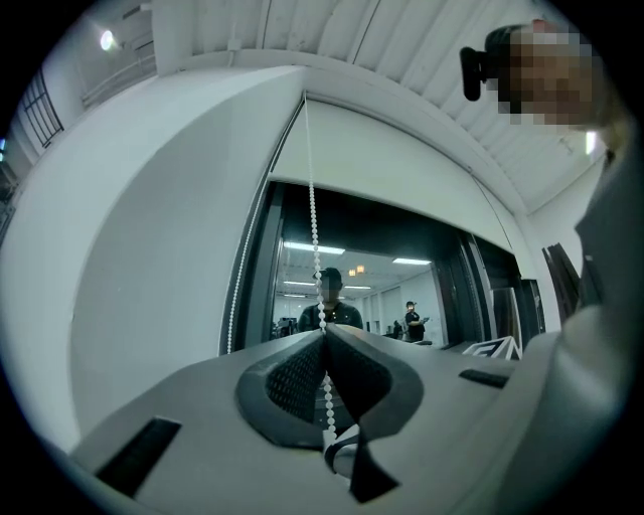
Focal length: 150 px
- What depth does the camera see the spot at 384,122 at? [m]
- About 0.840 metres
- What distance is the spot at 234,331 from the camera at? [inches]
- About 8.9 inches
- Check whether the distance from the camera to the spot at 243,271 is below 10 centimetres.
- No
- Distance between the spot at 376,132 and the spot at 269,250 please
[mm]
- About 876 millimetres
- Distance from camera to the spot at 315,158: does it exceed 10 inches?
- Yes
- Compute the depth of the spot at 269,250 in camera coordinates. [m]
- About 0.332 metres
